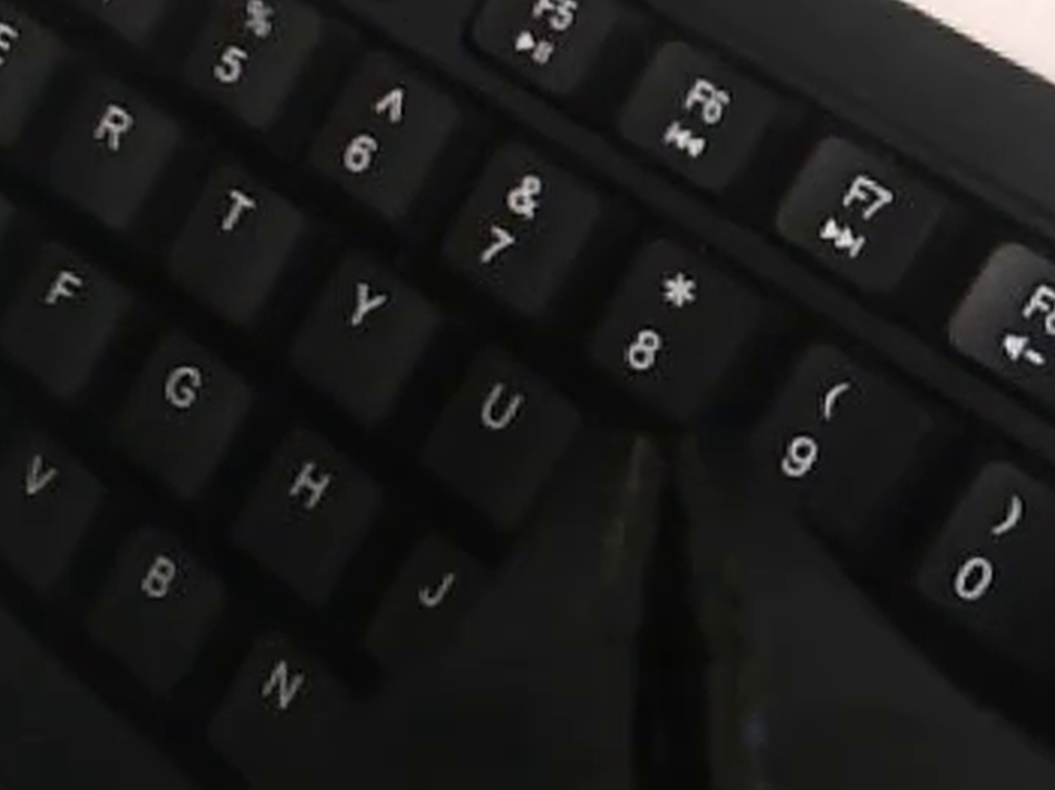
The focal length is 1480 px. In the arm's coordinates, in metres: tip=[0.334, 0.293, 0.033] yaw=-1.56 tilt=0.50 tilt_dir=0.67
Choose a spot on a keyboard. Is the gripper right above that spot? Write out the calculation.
Keyboard: at (236, 140)
Going straight down, the gripper lands at: (738, 559)
Offset right in the image ≈ -0.061 m
Offset up in the image ≈ 0.042 m
Image right, in the arm's axes = (cos(yaw), sin(yaw)) = (cos(-1.56), sin(-1.56)) = (0.011, -1.000)
Image up, in the arm's axes = (-sin(yaw), cos(yaw)) = (1.000, 0.011)
Move = offset right * image right + offset up * image up = -0.061 * (0.011, -1.000) + 0.042 * (1.000, 0.011) = (0.041, 0.061) m
New position = tip + move = (0.334, 0.293) + (0.041, 0.061) = (0.375, 0.354) m
Distance to move = sqrt(0.041^2 + 0.061^2) = 0.073 m
Lined up (within 0.02 m)? 0.073 >= 0.02, so no
